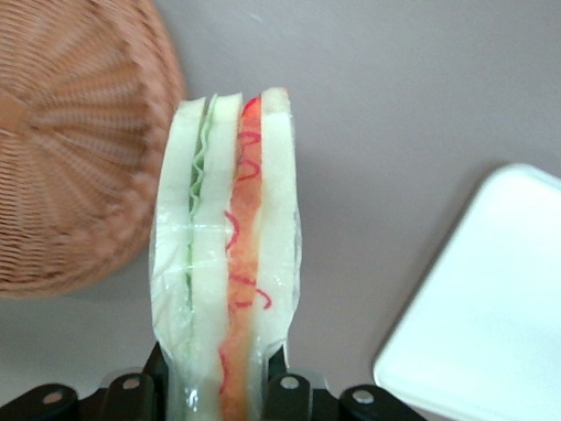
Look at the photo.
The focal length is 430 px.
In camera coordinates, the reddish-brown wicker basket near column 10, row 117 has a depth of 0.337 metres.
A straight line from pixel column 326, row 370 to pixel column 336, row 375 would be 0.013 metres long.
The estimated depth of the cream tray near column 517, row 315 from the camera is 0.445 metres.
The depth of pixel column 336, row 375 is 0.455 metres.
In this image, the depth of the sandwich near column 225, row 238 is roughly 0.128 metres.
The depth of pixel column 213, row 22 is 0.340 metres.
